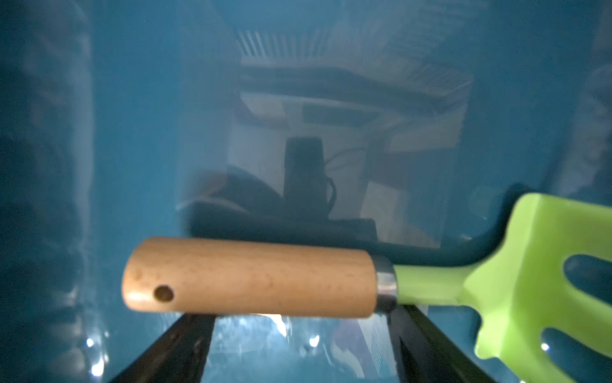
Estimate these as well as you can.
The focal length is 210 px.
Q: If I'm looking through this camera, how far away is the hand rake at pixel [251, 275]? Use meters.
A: The camera is 0.072 meters from the hand rake at pixel [251, 275].
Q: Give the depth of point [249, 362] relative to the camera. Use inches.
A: About 4.2 inches from the camera.
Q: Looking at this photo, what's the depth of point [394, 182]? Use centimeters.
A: Its depth is about 9.2 centimeters.
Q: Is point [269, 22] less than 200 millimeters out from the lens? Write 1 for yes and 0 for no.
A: 1
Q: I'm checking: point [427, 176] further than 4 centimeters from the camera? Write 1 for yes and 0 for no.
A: 1
